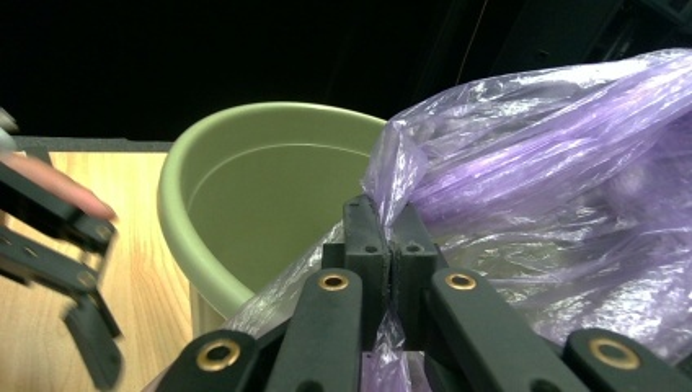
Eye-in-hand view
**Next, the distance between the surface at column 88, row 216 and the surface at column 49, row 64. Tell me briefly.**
roughly 49.4 inches

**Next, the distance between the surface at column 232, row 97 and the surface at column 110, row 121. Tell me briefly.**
roughly 16.8 inches

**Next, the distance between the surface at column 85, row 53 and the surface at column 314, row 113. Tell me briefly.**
roughly 46.1 inches

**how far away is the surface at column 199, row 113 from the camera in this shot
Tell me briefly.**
Depth: 52.4 inches.

